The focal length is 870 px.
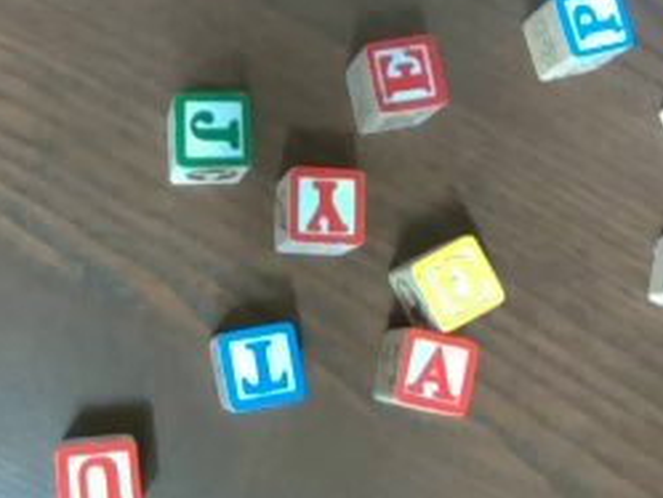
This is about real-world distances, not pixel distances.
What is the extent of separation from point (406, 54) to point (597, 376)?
0.164m

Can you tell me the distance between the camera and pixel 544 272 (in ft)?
1.309

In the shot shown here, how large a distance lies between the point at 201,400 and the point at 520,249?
0.156m

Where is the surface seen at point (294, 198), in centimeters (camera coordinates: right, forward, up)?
(-1.6, 34.3, 2.0)

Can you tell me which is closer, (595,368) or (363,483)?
(363,483)

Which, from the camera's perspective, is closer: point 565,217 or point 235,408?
point 235,408

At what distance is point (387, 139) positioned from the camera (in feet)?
1.276

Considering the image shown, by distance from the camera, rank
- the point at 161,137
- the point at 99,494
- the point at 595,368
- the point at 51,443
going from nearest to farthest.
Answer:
the point at 99,494, the point at 51,443, the point at 161,137, the point at 595,368

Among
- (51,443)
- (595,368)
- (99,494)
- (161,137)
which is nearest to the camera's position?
(99,494)

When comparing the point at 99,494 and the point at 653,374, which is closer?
the point at 99,494

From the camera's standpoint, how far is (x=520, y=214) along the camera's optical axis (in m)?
0.400

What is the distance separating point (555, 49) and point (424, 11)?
59 millimetres

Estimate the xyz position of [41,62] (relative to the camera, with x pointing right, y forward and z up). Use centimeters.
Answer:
(-12.3, 35.5, 7.9)

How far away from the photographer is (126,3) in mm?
368

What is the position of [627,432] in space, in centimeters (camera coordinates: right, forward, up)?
(12.7, 39.8, -8.1)

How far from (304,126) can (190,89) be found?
0.171ft

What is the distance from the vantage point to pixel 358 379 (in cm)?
37.1

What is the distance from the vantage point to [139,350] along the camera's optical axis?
34.9cm

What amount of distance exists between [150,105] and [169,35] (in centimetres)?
3.2

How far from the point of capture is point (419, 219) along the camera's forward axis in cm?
38.8

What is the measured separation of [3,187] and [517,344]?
0.755ft

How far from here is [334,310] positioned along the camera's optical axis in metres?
0.373

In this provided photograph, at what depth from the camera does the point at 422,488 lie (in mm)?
372
